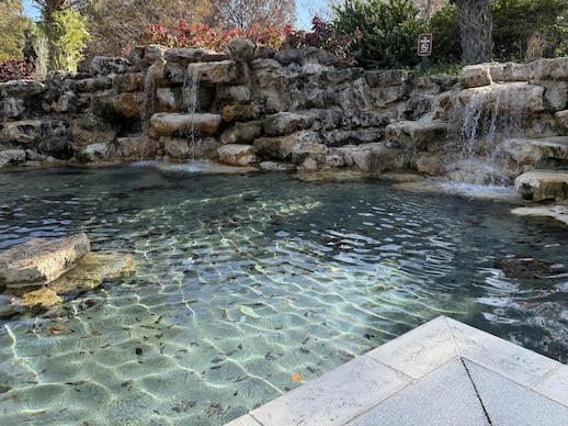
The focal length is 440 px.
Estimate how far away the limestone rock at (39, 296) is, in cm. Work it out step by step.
Edge pixels: (19, 305), (57, 293)
True size ~ 32.1 cm
Apparent size = sqrt((57 - 19)**2 + (305 - 293)**2) = 40 px
Depth = focal length * true size / apparent size = 440 * 32.1 / 40 = 353.1 cm
